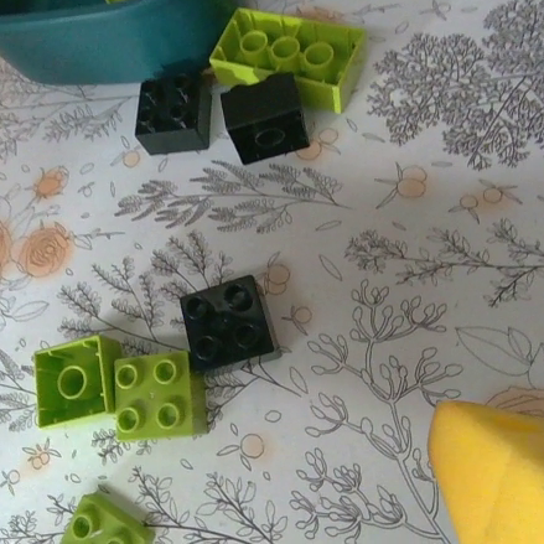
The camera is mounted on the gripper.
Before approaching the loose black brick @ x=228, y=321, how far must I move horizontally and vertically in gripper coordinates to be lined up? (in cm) 0.9 cm to the right / 3.3 cm down.
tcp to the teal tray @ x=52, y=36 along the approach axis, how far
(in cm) Approx. 16.9 cm.
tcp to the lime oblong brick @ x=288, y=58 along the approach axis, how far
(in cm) Approx. 16.0 cm.
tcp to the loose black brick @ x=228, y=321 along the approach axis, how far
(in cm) Approx. 8.7 cm.
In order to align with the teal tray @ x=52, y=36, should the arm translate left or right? Left.
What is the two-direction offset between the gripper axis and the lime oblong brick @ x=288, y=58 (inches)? 1.5 in to the right / 2.2 in up.
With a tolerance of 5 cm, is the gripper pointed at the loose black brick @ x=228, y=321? Yes.
